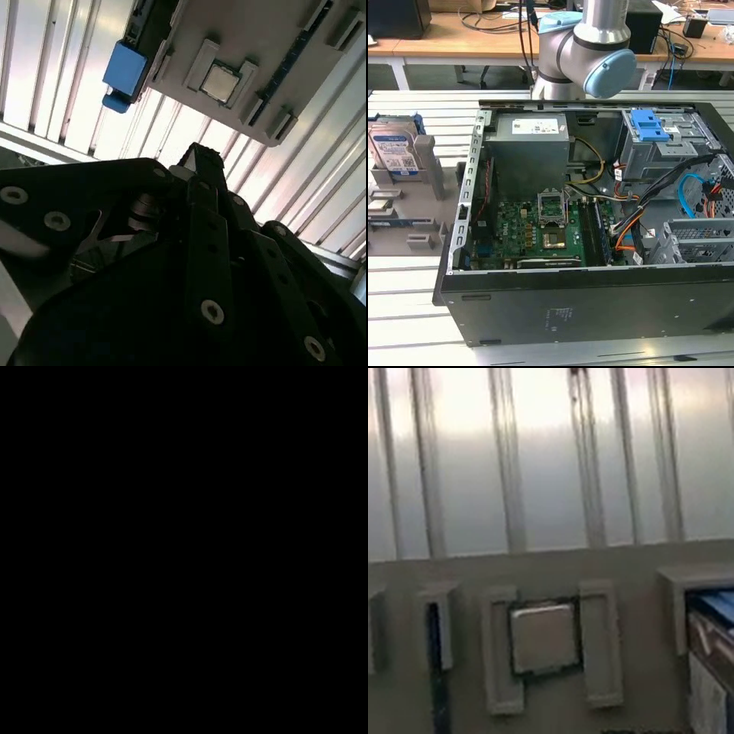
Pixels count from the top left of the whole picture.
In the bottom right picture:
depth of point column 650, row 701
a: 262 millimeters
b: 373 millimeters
b
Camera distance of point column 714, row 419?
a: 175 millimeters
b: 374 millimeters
b
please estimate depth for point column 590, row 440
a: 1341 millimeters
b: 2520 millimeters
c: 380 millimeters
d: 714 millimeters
c
